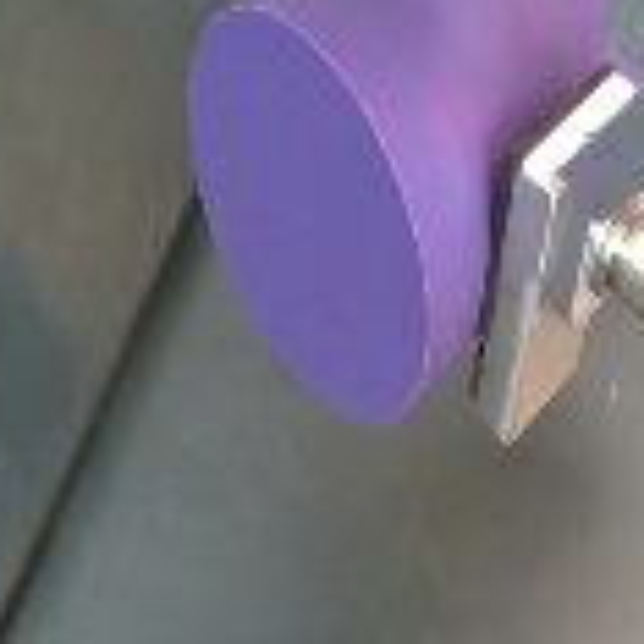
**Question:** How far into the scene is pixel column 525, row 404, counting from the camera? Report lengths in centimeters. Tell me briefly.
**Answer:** 13.4 cm.

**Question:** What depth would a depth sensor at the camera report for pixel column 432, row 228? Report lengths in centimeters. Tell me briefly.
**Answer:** 12.0 cm, roughly.

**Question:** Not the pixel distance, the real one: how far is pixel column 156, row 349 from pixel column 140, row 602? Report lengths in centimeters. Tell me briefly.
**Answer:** I get 5.3 cm.

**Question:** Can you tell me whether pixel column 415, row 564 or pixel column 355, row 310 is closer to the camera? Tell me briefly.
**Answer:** Pixel column 355, row 310 is nearer.

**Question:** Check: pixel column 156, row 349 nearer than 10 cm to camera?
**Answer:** No.

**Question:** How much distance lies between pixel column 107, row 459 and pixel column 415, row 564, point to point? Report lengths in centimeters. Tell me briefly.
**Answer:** That's roughly 7.0 cm.

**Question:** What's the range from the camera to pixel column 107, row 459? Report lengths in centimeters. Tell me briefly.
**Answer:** Maybe 19.1 cm.

